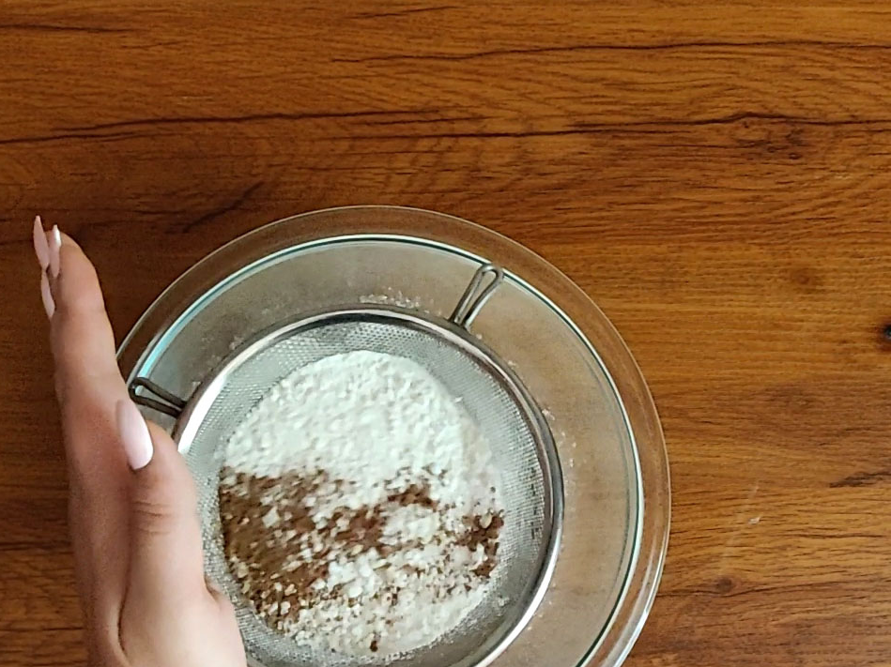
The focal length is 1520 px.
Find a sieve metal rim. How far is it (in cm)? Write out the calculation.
Pixel: (483, 359)
Edges: (283, 320), (514, 640)
Span in pixels = √((514 − 283)² + (640 − 320)²) = 395 px
Actual span ≈ 13.8 cm
Depth = focal length × actual span / span in pixels = 1520 × 13.8 / 395 = 53.1 cm
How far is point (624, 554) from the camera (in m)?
0.544
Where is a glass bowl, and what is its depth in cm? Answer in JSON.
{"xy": [577, 426], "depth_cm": 55.3}
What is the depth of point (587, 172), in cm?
55.5
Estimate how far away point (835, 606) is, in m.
0.555
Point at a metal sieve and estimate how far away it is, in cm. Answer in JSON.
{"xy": [515, 537], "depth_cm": 54.7}
